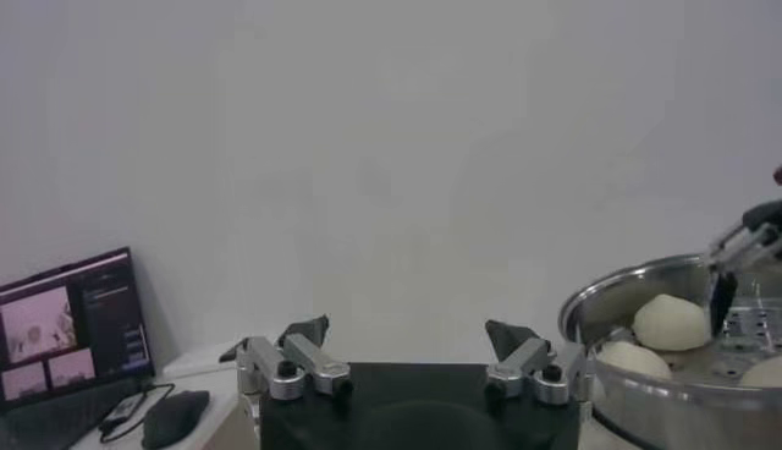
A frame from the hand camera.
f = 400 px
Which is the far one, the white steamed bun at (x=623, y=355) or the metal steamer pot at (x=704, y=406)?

It's the white steamed bun.

